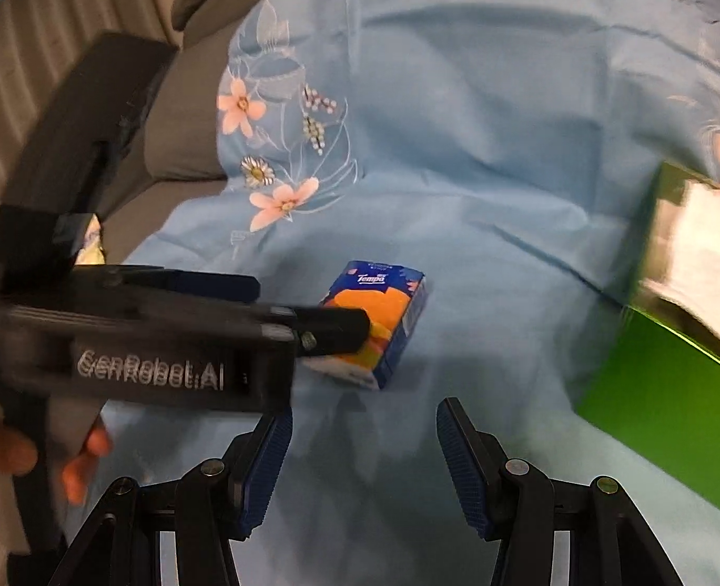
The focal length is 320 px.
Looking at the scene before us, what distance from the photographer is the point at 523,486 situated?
61mm

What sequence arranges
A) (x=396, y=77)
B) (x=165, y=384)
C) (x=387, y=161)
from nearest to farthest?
(x=165, y=384) < (x=396, y=77) < (x=387, y=161)

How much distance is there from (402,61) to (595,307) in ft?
0.884

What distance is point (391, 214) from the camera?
28.2 centimetres

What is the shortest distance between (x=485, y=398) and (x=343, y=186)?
1.020 ft

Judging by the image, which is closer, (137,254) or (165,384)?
(165,384)

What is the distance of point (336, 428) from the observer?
15.7 centimetres

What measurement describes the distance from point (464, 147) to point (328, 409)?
251 mm

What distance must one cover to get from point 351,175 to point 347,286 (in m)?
0.238

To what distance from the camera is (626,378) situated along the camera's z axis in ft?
0.290

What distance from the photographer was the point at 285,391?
70 millimetres

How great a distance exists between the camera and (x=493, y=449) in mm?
79

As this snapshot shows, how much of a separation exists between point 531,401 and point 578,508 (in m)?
0.088

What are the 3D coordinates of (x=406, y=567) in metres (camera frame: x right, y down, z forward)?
(0.019, 0.112, 0.097)

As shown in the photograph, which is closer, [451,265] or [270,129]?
[451,265]

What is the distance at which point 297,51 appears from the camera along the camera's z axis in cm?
32.2

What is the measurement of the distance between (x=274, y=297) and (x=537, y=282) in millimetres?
191

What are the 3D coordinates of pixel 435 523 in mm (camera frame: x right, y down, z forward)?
(32, 97, 109)

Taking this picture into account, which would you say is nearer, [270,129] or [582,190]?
[582,190]

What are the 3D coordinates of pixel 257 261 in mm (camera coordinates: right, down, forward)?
(-93, -29, 285)

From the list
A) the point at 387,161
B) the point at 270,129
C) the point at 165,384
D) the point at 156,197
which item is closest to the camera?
the point at 165,384

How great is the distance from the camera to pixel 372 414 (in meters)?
0.158

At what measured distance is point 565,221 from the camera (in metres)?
0.229
